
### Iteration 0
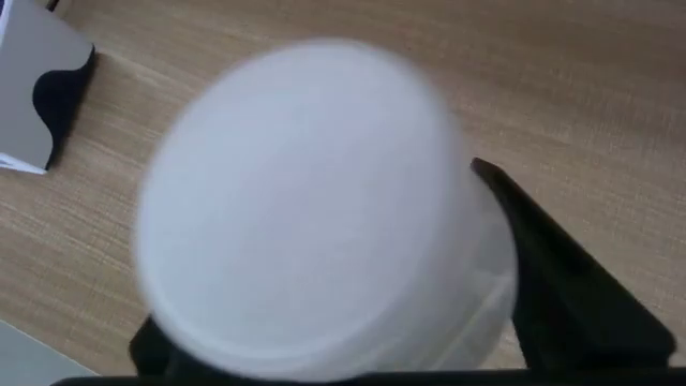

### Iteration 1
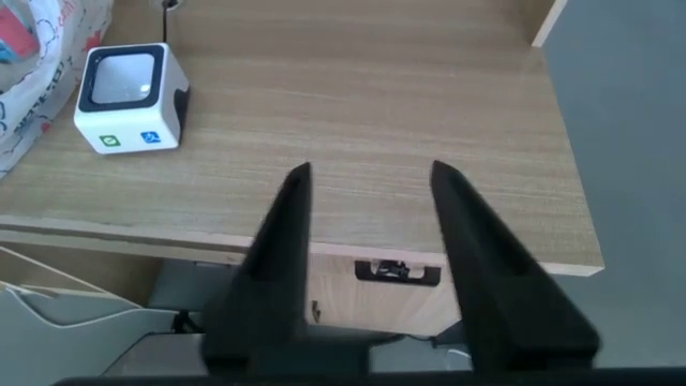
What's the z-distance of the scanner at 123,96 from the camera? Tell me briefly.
It's 15.1 inches away.

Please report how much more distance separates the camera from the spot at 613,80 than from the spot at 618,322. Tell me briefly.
Something like 18.8 inches.

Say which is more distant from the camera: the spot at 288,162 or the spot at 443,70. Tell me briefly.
The spot at 443,70 is further away.

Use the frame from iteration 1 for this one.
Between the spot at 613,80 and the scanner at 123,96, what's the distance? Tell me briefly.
Roughly 73.5 inches.

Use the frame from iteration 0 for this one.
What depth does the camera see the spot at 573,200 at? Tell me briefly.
The depth is 8.8 inches.

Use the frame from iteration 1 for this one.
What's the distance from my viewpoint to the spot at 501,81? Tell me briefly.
19.1 inches, roughly.

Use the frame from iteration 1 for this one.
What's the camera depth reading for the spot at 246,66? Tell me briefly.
Its depth is about 19.6 inches.

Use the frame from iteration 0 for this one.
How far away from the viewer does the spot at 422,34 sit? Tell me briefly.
Approximately 10.5 inches.

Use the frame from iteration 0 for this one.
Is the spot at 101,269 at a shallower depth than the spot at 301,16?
yes

